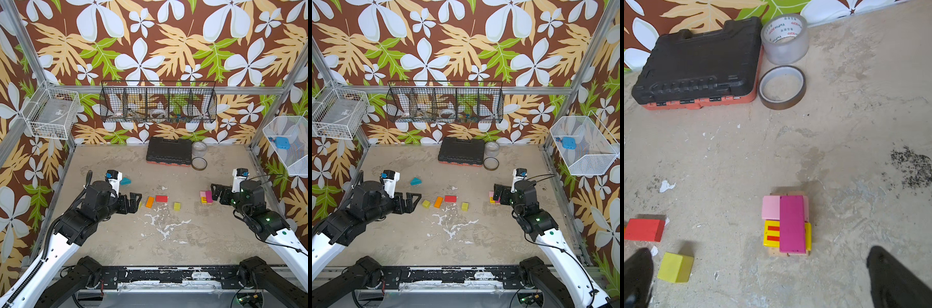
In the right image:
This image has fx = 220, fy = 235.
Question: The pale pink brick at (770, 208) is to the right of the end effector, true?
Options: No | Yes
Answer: Yes

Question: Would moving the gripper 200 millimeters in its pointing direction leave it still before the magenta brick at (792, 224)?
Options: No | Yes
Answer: No

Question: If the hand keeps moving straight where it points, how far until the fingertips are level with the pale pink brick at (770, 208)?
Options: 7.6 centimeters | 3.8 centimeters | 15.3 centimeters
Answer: 15.3 centimeters

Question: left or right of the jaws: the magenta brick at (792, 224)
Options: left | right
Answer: right

